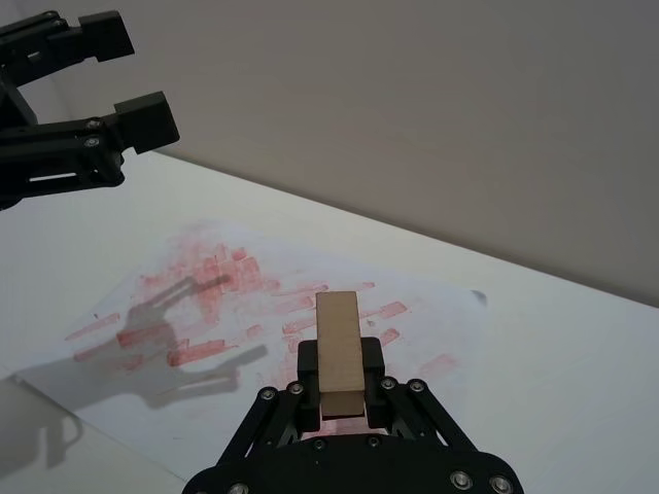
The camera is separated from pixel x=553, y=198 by 0.29m.
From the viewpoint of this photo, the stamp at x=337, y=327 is 0.17m away.
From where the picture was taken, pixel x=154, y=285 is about 0.34m away.
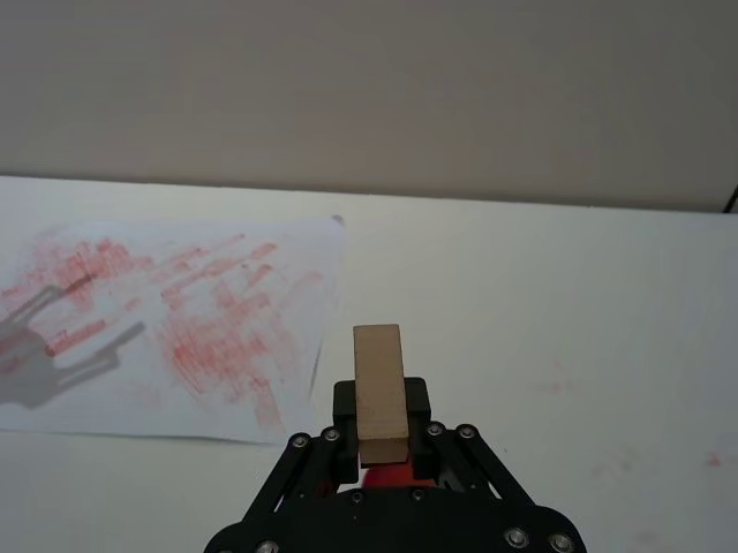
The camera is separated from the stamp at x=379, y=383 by 0.16m.
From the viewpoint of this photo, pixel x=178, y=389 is 0.29m away.
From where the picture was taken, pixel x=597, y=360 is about 0.28m away.
